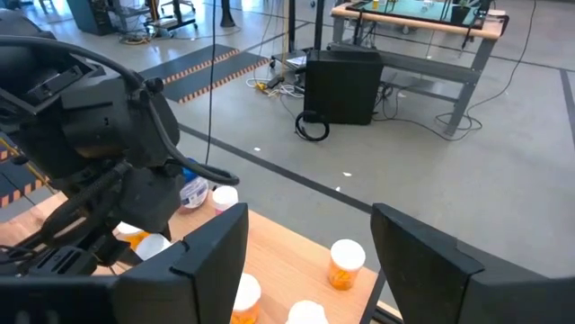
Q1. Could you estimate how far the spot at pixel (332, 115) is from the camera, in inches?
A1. 98.5 in

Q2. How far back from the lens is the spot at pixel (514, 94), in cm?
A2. 306.4 cm

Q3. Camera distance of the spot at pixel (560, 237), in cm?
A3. 168.8 cm

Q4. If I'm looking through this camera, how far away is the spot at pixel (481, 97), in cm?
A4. 298.2 cm

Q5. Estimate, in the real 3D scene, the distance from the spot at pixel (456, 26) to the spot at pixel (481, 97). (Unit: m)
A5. 1.416 m

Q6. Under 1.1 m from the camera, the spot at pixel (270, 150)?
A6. No

